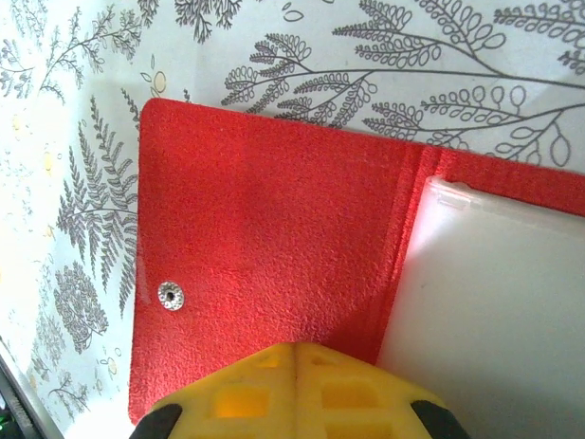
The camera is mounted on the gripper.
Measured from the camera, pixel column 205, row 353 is 5 inches away.
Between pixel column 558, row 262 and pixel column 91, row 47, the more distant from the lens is pixel column 91, row 47.
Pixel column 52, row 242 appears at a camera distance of 9 inches.
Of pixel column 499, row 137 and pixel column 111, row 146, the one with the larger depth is pixel column 111, row 146.
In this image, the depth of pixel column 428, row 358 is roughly 3 inches.
